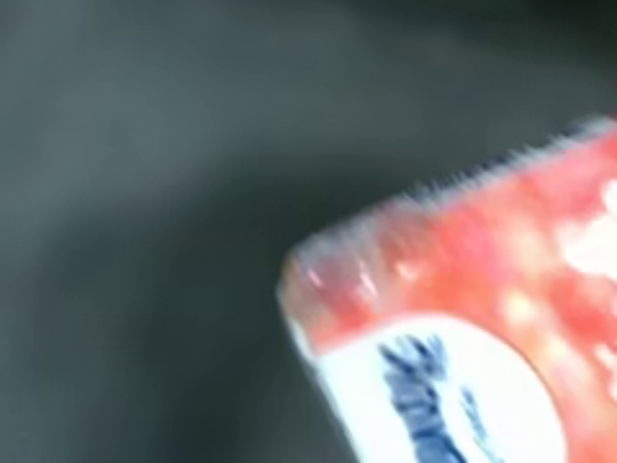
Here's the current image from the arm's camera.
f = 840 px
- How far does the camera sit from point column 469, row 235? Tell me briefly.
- Around 10.6 centimetres.
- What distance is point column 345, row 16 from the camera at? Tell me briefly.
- It's roughly 12.9 centimetres from the lens.
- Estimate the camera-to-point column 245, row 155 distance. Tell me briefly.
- I'd estimate 13.3 centimetres.
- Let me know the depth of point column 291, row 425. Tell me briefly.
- It's 13.6 centimetres away.
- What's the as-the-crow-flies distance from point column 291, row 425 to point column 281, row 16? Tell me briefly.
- Roughly 6.3 centimetres.
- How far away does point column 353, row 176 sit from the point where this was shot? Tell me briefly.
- That's 13.1 centimetres.
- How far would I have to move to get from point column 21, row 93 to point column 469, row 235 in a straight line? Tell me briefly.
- Roughly 7.3 centimetres.
